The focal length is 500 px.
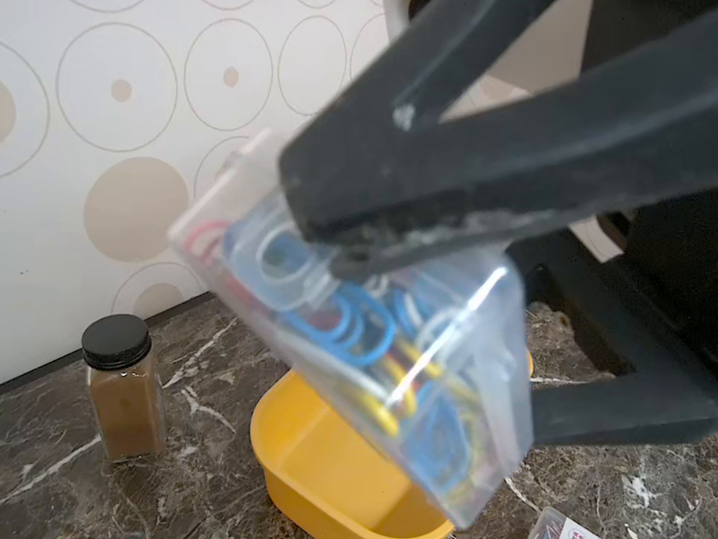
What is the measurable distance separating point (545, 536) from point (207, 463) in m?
0.266

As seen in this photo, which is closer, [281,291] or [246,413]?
[281,291]

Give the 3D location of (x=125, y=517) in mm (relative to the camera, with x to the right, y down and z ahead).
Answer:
(-167, 167, 367)

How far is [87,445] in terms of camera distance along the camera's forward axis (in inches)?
16.23

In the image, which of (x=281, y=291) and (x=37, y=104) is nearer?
(x=281, y=291)

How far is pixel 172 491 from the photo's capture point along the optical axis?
1.269 feet

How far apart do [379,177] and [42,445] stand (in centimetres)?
45.5

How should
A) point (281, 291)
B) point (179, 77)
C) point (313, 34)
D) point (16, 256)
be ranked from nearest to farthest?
point (281, 291), point (16, 256), point (179, 77), point (313, 34)

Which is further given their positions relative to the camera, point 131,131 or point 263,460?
point 131,131

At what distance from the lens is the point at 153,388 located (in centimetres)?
38.0

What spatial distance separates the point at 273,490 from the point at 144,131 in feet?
1.097

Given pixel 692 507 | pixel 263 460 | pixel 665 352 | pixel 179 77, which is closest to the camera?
pixel 665 352

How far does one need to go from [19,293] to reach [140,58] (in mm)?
225

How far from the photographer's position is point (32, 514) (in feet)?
1.197

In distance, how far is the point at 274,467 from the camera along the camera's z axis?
1.101 ft

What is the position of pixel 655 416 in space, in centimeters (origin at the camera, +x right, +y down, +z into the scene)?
(6.6, 3.1, 10.7)

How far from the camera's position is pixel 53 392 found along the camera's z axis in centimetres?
45.1

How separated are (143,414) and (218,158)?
28.2 cm

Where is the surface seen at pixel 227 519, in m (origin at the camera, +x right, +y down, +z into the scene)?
(-0.096, 0.173, 0.373)

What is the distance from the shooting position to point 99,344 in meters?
0.352

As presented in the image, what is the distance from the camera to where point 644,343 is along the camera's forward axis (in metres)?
0.118

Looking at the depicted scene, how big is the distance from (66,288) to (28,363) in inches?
2.95

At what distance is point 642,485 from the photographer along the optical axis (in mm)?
423
